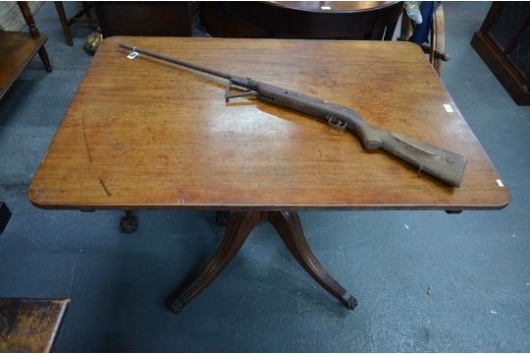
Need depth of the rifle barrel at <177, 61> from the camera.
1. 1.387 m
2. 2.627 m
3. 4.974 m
1. 1.387 m
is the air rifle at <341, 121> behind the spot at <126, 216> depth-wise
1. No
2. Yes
1. No
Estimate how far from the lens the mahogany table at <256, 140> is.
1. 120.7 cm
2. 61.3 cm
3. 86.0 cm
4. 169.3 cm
1. 120.7 cm
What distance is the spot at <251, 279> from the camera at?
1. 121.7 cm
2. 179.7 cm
2. 179.7 cm
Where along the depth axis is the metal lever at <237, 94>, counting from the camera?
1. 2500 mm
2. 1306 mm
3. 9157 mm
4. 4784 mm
2. 1306 mm
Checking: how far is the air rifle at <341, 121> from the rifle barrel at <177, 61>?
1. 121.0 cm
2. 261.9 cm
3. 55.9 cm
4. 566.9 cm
3. 55.9 cm
